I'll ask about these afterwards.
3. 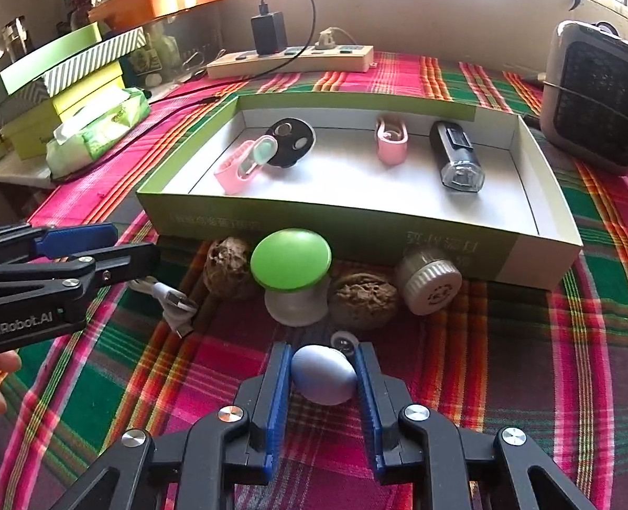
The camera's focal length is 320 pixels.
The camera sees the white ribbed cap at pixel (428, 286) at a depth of 12.2 centimeters.
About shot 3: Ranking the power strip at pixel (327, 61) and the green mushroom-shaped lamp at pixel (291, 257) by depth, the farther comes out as the power strip.
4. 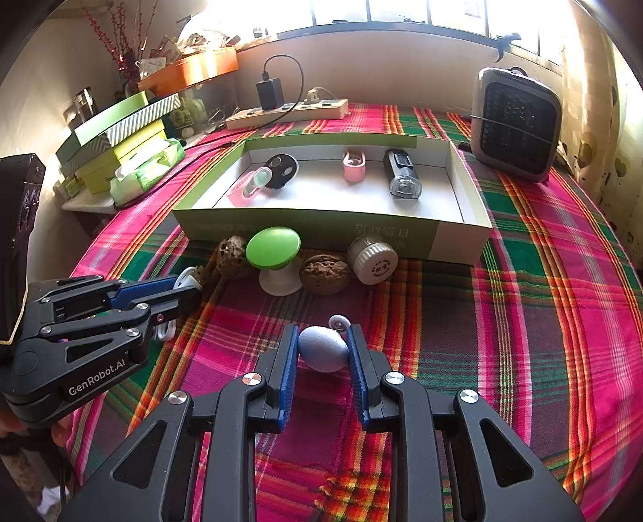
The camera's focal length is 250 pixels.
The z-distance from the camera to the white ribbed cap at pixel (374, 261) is 13.5 centimeters.
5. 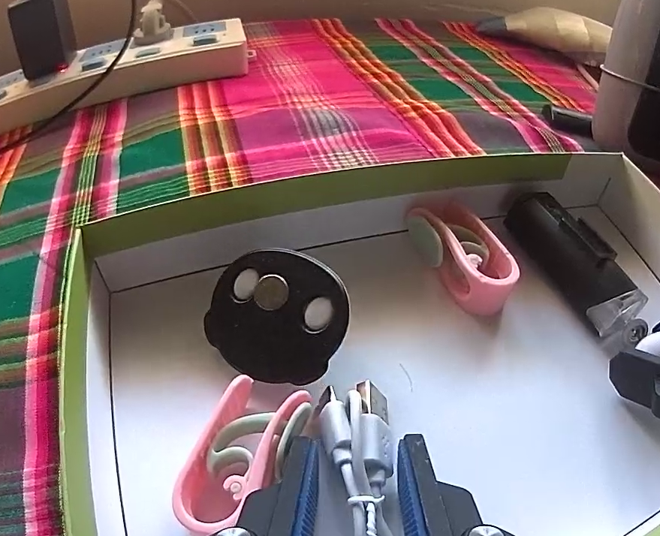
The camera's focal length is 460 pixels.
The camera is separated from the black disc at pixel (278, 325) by 13.7 centimeters.
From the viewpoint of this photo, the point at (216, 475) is 10.6 centimeters away.
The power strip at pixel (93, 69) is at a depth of 27.6 centimeters.
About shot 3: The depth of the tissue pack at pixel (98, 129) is 28.6 centimeters.
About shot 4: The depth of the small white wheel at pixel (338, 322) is 12.7 centimeters.
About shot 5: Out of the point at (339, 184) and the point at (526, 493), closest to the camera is the point at (526, 493).
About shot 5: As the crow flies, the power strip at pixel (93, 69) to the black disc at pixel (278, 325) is 26.1 centimeters.
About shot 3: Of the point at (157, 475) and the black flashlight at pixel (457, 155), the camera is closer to the point at (157, 475).
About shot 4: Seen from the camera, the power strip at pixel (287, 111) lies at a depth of 39.9 centimeters.
